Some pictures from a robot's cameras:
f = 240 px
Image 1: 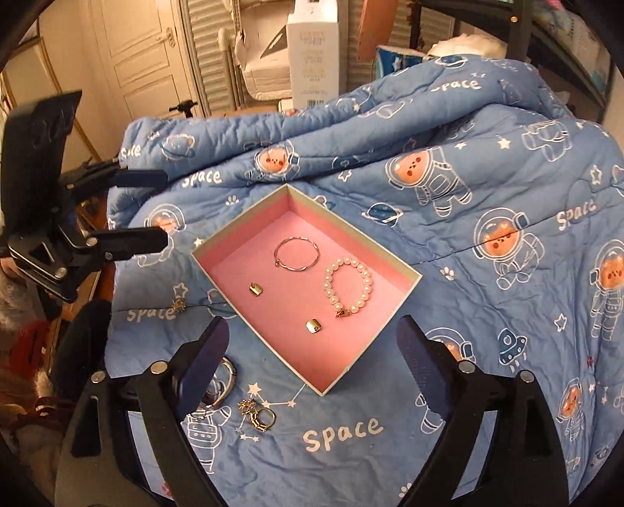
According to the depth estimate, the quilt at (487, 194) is 21.9 cm from the camera.
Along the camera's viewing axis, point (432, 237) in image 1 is 29.0 cm out.
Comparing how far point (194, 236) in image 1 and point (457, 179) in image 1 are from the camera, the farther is point (194, 236) in image 1.
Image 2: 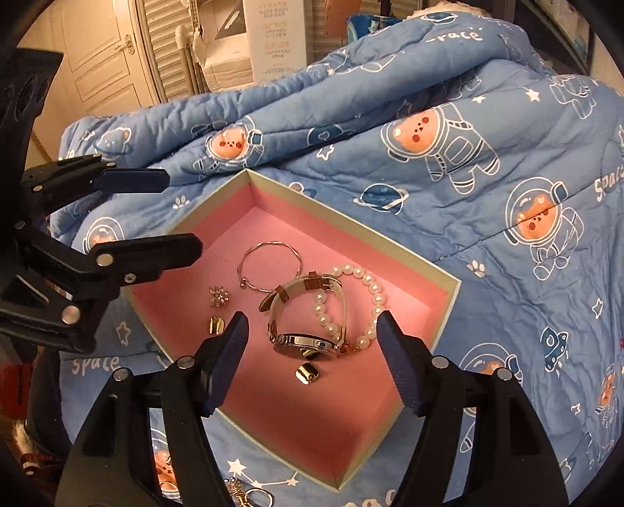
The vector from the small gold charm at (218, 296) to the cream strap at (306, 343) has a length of 9.1 cm.
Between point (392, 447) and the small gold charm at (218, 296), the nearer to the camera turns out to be point (392, 447).
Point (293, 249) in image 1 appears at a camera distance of 30.2 cm.
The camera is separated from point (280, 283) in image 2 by 19.3 cm.
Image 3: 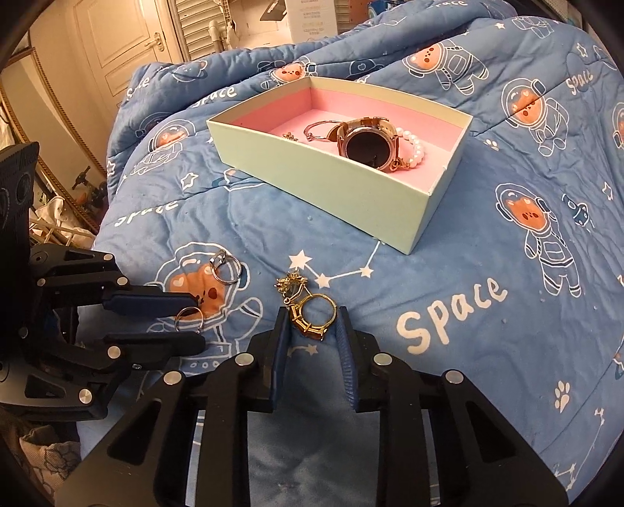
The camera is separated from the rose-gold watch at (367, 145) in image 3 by 17.0 cm.
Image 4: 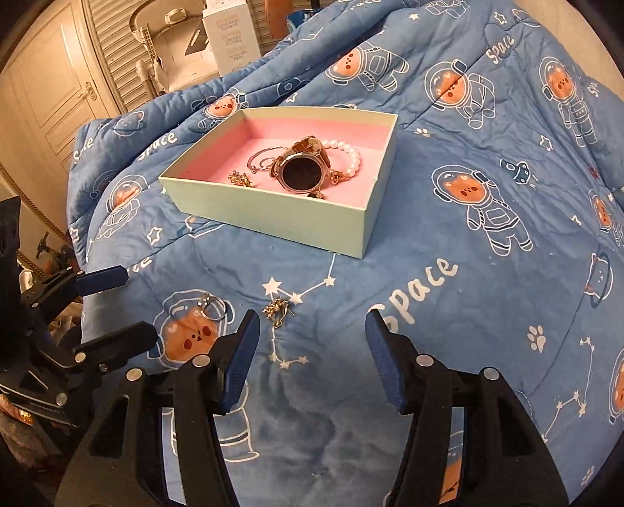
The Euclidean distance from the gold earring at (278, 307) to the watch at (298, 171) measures 11.7 cm.
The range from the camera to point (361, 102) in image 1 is 34.5 cm.
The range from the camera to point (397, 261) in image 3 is 13.5 cm.
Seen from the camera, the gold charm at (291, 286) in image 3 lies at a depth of 13.0 cm.
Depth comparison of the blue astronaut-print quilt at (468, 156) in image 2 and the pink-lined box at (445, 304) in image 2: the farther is the blue astronaut-print quilt.
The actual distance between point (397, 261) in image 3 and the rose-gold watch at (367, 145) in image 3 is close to 9.4 cm.
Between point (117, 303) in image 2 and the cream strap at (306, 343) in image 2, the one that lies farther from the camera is point (117, 303) in image 2.
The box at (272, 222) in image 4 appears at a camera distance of 17.5 cm.
